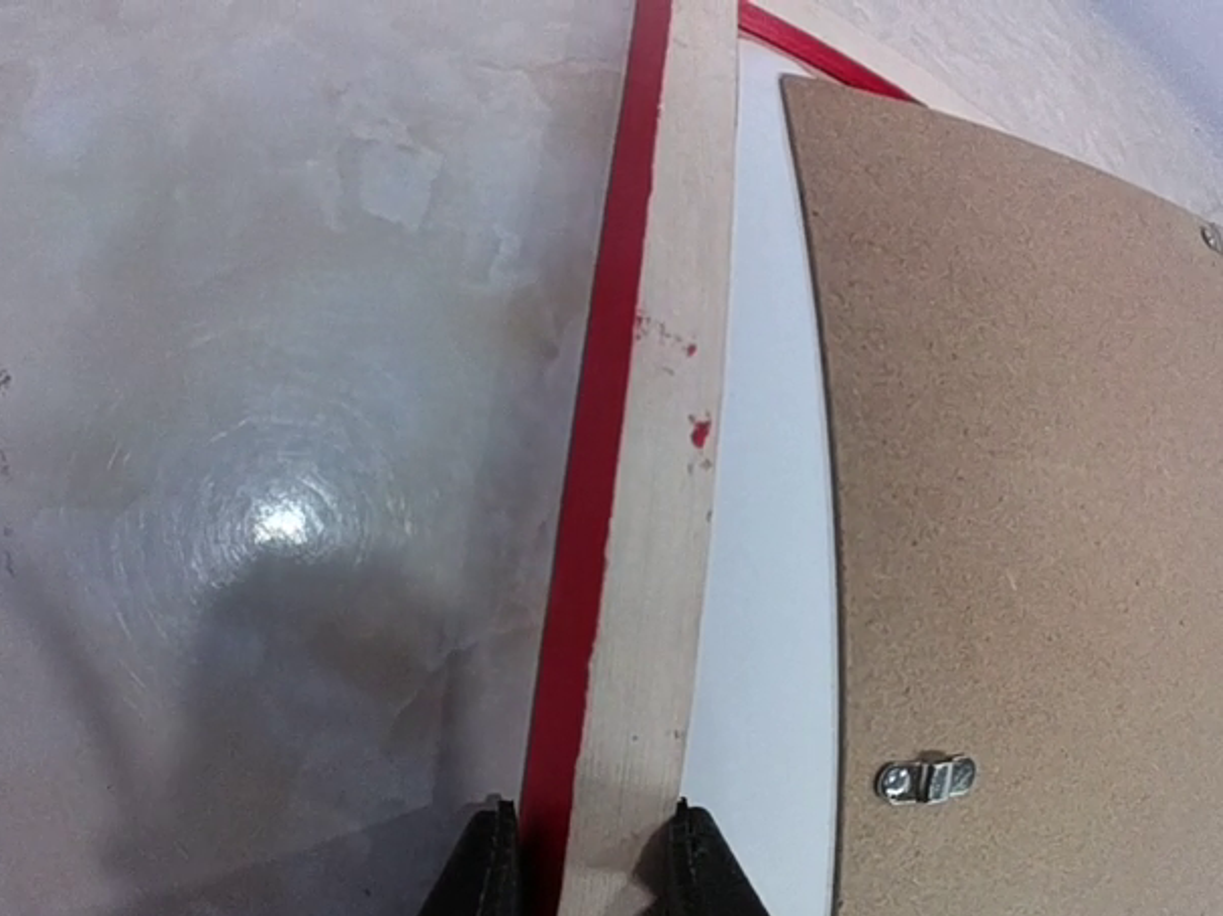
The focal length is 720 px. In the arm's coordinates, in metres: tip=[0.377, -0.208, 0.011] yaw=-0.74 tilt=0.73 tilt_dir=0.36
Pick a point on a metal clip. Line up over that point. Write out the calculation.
Metal clip: at (932, 779)
Going straight down, the gripper lands at: (586, 840)
Error right in the picture ≈ 0.067 m
Error up in the picture ≈ -0.001 m
Picture right, in the arm's axes = (cos(yaw), sin(yaw)) = (cos(-0.74), sin(-0.74)) = (0.738, -0.674)
Picture up, in the arm's axes = (-sin(yaw), cos(yaw)) = (0.674, 0.738)
Move = error right × picture right + error up × picture up = 0.067 × (0.738, -0.674) + (-0.001) × (0.674, 0.738) = (0.049, -0.046) m
Target = tip + move = (0.377, -0.208) + (0.049, -0.046) = (0.426, -0.254) m
Length of the move = √(0.049² + (-0.046)²) = 0.067 m
Already lined up (within 0.02 m)? 0.067 ≥ 0.02, so no
